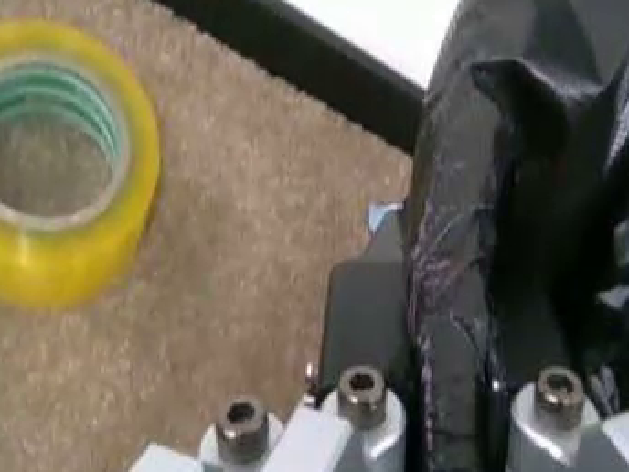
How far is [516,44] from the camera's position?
121 mm

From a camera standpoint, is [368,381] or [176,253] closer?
[368,381]

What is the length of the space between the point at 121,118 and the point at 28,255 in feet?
0.268

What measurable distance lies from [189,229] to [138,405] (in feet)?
0.300

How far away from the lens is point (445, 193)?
110 millimetres

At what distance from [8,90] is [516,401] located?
35.2cm

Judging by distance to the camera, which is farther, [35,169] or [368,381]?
[35,169]

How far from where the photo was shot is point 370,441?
8.8cm

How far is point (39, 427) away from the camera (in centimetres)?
32.5

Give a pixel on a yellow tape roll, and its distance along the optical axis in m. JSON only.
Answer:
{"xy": [37, 163], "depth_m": 0.372}

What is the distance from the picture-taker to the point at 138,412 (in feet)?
1.132

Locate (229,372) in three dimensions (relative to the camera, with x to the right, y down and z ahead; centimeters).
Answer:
(-5.1, 6.3, 37.2)

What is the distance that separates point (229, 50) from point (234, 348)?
0.175m

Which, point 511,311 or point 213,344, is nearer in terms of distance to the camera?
point 511,311

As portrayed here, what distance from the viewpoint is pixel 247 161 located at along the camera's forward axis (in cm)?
42.8

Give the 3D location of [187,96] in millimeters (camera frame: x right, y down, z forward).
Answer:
(-88, -74, 430)

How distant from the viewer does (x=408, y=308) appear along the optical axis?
0.348 feet

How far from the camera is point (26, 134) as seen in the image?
0.375 meters
